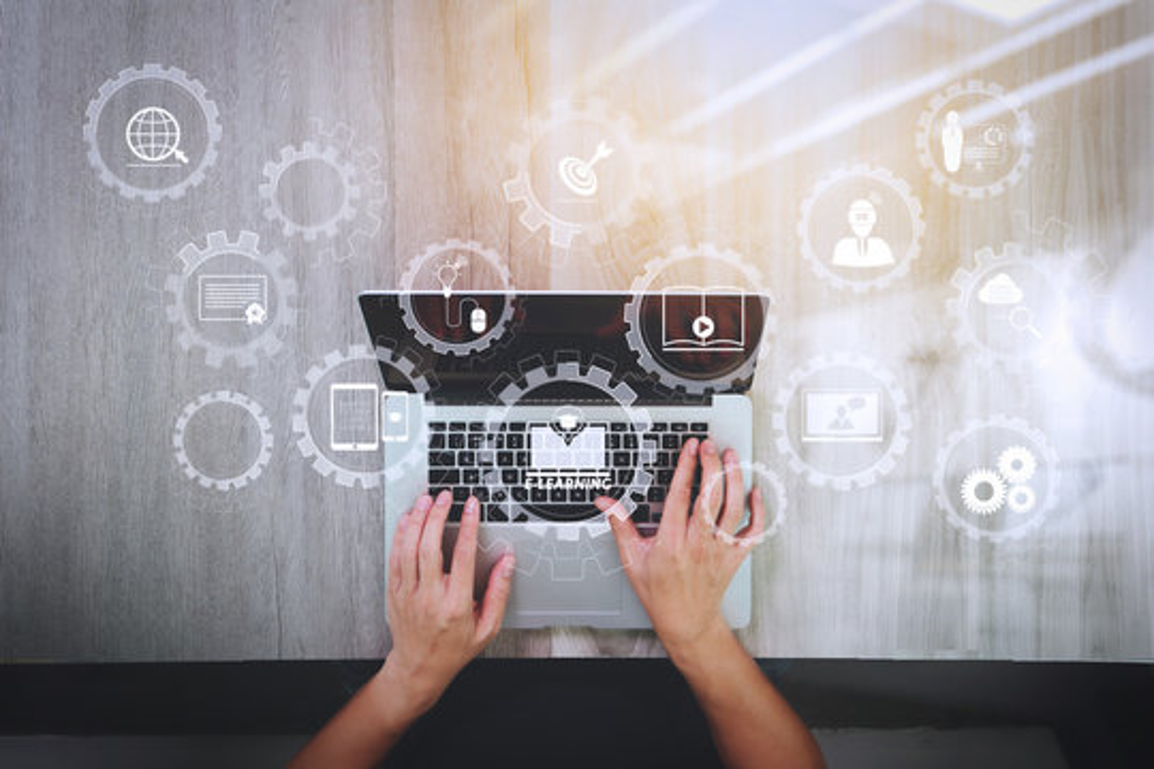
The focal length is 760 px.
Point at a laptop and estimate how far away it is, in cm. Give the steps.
Location: (560, 426)
Edge pixels: (381, 430), (749, 426)
Span in the image = √((749 − 381)² + (430 − 426)²) = 368 px
True span ≈ 34.8 cm
Distance from the camera = focal length × true span ÷ span in the image = 760 × 34.8 ÷ 368 = 71.9 cm
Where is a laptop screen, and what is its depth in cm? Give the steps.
Location: (573, 336)
Edge pixels: (372, 336), (757, 340)
Span in the image = √((757 − 372)² + (340 − 336)²) = 385 px
True span ≈ 36.3 cm
Distance from the camera = focal length × true span ÷ span in the image = 760 × 36.3 ÷ 385 = 71.7 cm
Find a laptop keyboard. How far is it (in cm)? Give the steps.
Location: (513, 466)
Edge pixels: (428, 475), (706, 436)
Span in the image = √((706 − 428)² + (475 − 436)²) = 281 px
True span ≈ 26.6 cm
Distance from the camera = focal length × true span ÷ span in the image = 760 × 26.6 ÷ 281 = 71.9 cm
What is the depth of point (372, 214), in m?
0.750
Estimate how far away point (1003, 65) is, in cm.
75.0
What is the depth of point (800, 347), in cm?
74.4
